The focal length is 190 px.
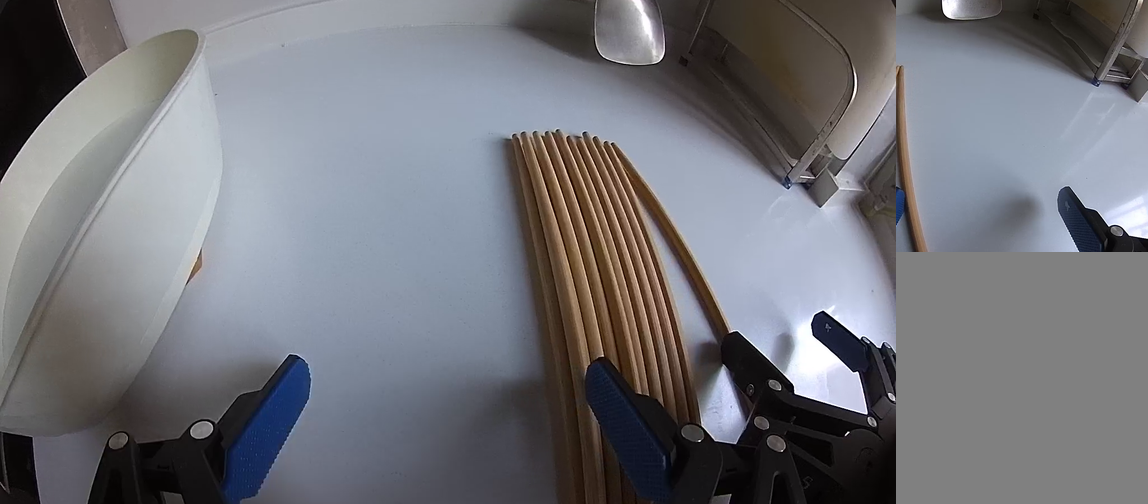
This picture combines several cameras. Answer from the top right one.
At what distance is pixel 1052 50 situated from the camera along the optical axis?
10.47 inches

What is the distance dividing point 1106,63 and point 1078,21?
0.602ft

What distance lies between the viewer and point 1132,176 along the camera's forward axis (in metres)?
0.163

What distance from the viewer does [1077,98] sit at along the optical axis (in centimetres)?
20.6

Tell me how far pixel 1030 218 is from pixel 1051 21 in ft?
0.991

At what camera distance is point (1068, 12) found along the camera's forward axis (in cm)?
34.9

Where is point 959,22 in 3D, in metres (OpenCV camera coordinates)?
(-0.092, -0.170, 0.263)

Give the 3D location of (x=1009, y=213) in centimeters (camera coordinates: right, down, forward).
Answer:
(-0.6, 5.6, 11.3)

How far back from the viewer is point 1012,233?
106 millimetres

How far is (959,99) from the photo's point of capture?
0.527 feet

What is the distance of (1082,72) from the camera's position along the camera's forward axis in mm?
248

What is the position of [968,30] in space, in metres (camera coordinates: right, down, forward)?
(-0.072, -0.145, 0.251)

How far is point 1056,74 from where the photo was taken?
224 mm

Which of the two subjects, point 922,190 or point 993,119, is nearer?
point 922,190

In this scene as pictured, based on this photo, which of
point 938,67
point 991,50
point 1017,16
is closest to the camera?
point 938,67

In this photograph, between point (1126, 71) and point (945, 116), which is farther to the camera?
point (1126, 71)

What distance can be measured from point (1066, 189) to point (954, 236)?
0.239 ft

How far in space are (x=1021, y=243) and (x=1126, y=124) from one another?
181 mm

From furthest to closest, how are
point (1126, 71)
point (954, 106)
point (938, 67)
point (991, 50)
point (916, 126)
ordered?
point (1126, 71) → point (991, 50) → point (938, 67) → point (954, 106) → point (916, 126)

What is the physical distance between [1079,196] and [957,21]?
299 mm

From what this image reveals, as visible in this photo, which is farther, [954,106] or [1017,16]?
[1017,16]

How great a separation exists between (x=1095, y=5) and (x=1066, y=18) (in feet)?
0.348

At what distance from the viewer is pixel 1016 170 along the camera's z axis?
13.4 centimetres
